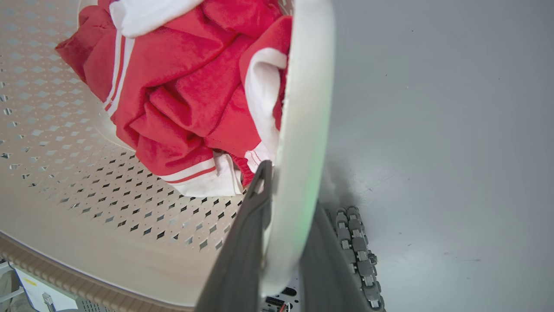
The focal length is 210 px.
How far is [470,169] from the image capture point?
0.838 ft

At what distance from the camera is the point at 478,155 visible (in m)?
0.254

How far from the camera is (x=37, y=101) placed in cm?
23.6

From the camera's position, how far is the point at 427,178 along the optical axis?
0.257 metres

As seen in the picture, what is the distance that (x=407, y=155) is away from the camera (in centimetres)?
26.4

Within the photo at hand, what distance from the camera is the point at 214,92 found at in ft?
0.614

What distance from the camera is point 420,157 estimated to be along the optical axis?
0.260 meters

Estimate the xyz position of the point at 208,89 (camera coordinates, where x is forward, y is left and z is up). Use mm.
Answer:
(188, 58, 56)

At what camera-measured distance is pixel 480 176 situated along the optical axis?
10.10 inches

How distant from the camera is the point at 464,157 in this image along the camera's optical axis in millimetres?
254

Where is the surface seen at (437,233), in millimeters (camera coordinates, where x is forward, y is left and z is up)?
(270, -211, -103)
